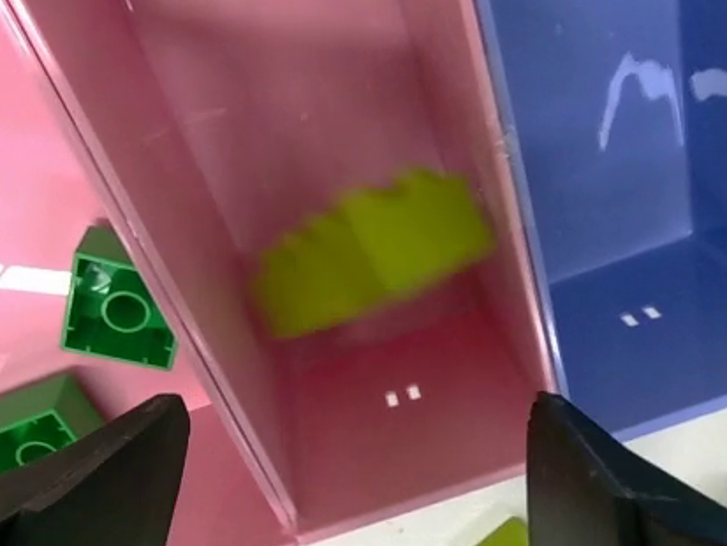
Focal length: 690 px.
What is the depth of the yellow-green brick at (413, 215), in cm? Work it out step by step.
Actual size ≈ 2.7 cm
Endpoints: (395, 180), (445, 277)
Size in pixels = √((445 − 395)² + (277 − 180)²) = 109 px
Depth = focal length × actual size / size in pixels = 690 × 2.7 / 109 = 17.1 cm
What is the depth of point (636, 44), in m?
0.194
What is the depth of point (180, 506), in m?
0.203
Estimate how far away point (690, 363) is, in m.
0.182
